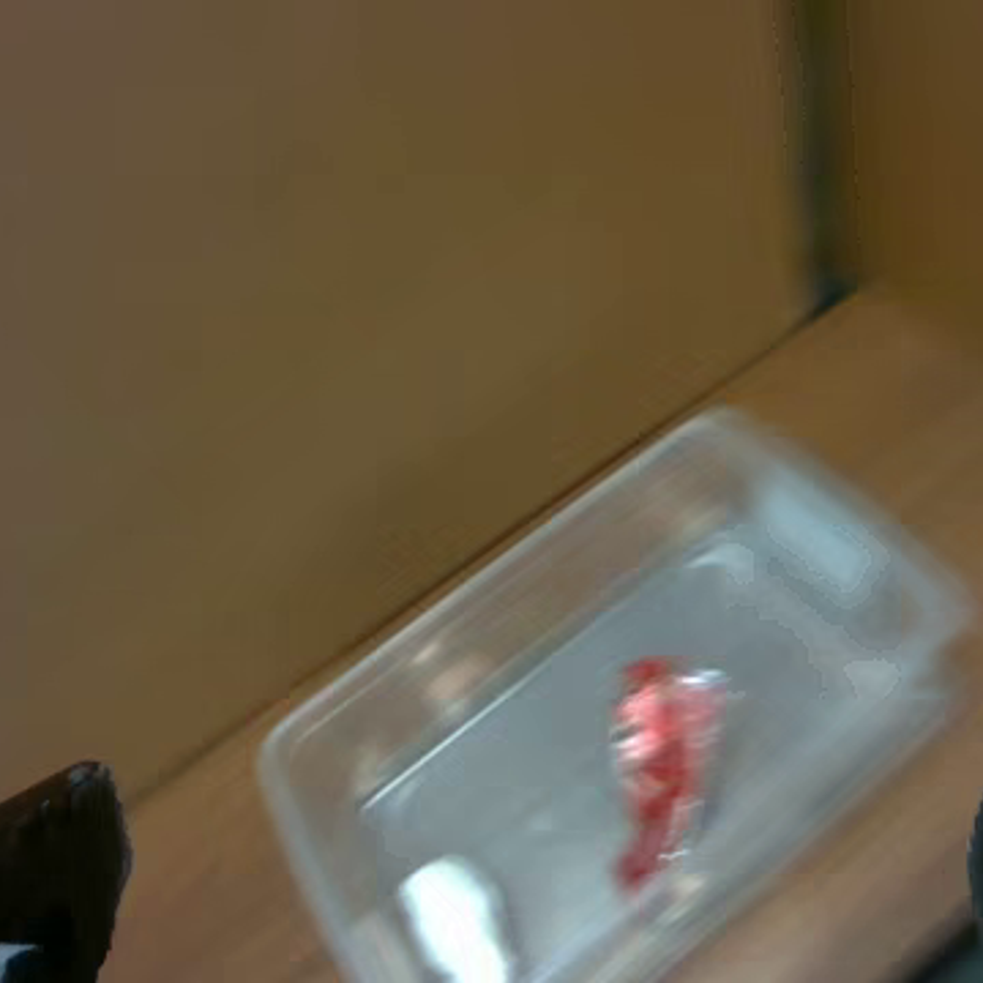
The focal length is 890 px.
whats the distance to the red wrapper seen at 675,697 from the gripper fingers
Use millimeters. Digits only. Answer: 413
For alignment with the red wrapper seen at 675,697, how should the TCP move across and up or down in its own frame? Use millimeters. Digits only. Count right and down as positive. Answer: 71, 239
